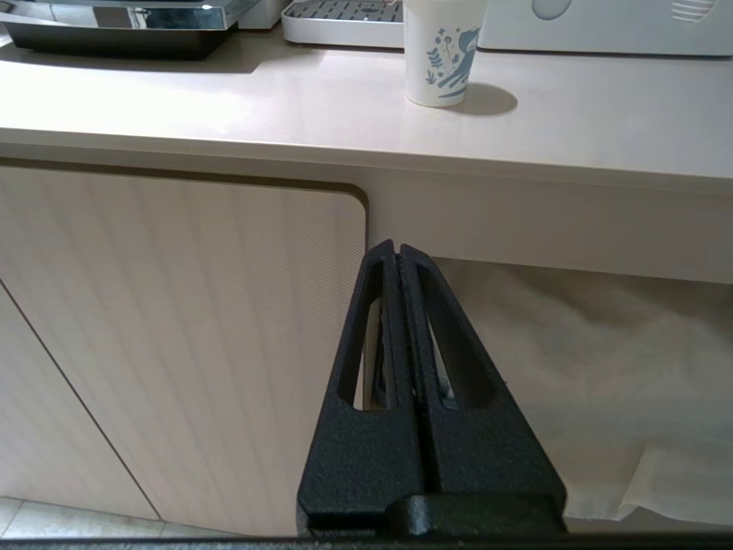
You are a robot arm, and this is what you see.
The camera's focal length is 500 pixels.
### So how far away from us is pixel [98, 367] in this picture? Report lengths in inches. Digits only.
24.9

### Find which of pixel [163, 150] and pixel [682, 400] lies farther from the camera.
pixel [682, 400]

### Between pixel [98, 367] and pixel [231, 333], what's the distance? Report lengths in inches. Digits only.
8.8

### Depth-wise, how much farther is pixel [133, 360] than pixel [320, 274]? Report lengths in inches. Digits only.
5.5

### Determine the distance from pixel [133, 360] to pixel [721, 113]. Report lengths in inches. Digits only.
26.6

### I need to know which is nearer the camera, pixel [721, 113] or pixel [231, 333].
pixel [721, 113]

